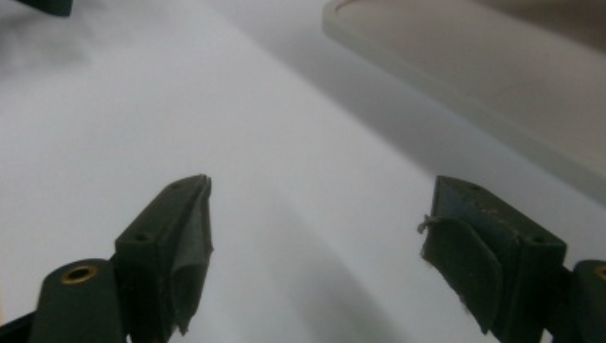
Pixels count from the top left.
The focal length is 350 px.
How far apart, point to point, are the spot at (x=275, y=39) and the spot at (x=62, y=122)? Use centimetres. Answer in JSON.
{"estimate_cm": 15.2}
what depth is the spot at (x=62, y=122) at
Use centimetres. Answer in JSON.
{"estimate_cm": 21.0}
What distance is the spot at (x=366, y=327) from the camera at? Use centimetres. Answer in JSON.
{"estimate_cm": 13.3}
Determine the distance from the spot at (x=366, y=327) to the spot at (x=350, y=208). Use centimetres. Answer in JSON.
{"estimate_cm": 5.3}
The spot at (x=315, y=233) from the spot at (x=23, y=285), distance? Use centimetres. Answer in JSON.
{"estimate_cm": 12.9}
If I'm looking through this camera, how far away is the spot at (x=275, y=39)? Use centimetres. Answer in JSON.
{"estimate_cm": 25.8}
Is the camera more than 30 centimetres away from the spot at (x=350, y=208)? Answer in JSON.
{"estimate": false}
